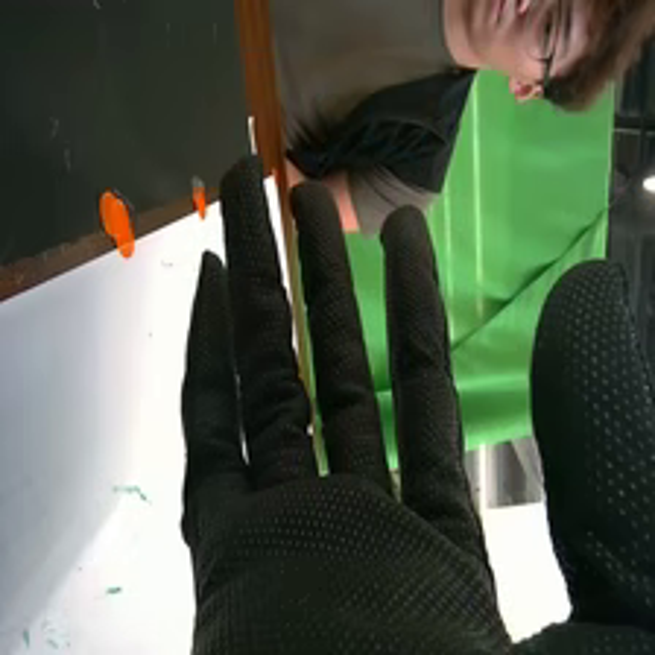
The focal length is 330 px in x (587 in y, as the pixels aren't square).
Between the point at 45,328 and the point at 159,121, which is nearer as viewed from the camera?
the point at 45,328

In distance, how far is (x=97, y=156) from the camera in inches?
6.52

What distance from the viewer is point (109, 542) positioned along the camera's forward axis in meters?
0.157

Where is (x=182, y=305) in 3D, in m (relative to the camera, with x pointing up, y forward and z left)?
(0.008, 0.227, 0.102)

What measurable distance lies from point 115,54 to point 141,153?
3.1 centimetres

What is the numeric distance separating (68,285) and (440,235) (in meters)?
1.369

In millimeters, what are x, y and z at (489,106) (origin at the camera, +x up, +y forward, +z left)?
(469, 1254, -608)

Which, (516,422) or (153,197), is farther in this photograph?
(516,422)

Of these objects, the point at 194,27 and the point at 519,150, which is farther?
the point at 519,150

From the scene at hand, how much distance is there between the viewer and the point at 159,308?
0.204m

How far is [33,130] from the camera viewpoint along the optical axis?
5.35 inches

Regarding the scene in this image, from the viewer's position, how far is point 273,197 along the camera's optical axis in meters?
0.437

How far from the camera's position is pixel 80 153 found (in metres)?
0.156

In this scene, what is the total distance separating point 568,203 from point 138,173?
1520 mm

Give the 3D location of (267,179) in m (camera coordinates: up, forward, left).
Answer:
(0.104, 0.422, 0.081)

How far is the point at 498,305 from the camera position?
1400 mm

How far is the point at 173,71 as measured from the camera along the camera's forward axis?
0.234 meters

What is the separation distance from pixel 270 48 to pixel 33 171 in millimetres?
382

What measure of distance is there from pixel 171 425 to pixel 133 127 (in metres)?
0.103

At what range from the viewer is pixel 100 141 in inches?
6.63

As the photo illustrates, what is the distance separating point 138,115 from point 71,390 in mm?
101

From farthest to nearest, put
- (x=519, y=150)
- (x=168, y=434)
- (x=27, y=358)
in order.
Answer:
1. (x=519, y=150)
2. (x=168, y=434)
3. (x=27, y=358)

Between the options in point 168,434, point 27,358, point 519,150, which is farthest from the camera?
point 519,150
